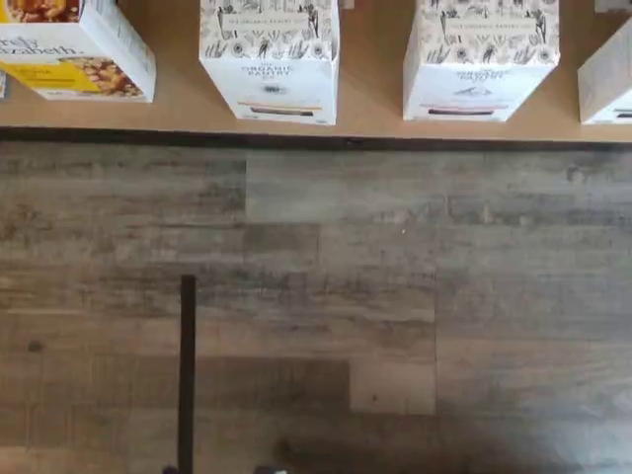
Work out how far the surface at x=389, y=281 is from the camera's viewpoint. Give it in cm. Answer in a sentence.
The depth of the surface at x=389, y=281 is 75.9 cm.
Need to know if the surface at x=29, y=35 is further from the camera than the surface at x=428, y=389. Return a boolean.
false
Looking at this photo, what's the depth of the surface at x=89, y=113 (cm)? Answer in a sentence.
The camera is separated from the surface at x=89, y=113 by 72.1 cm.
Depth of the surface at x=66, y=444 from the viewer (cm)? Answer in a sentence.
Along the camera's viewing axis, the surface at x=66, y=444 is 75.9 cm out.
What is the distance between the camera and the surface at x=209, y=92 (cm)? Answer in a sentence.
The photo places the surface at x=209, y=92 at a depth of 71.7 cm.
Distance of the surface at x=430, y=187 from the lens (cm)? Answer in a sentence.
The surface at x=430, y=187 lies at roughly 77.0 cm from the camera.
